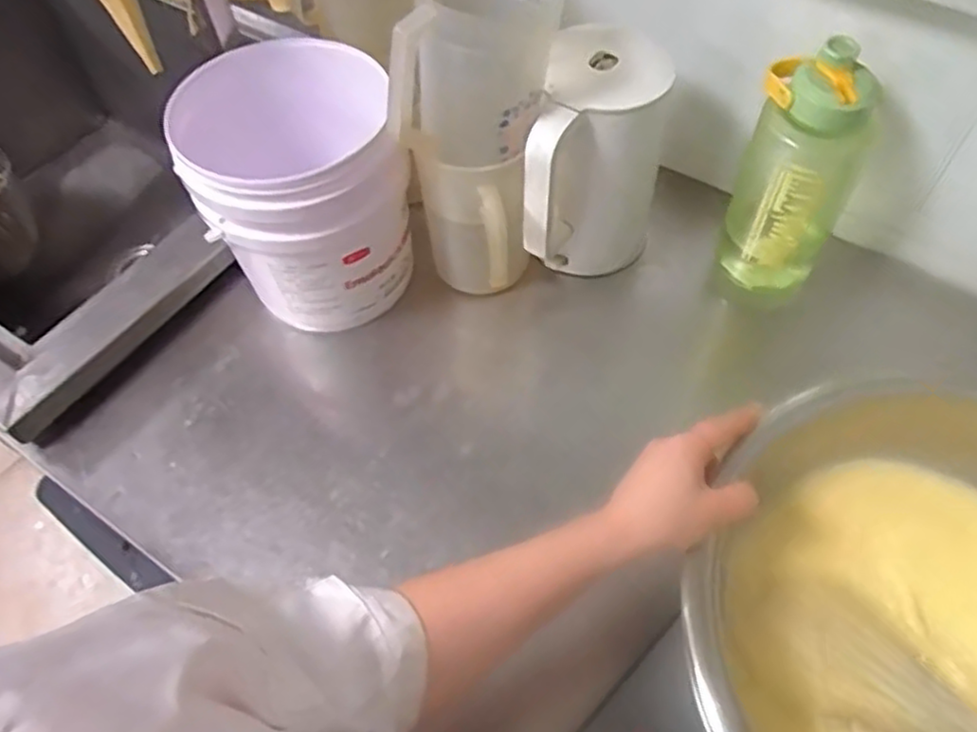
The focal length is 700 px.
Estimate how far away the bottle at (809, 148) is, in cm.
74.0
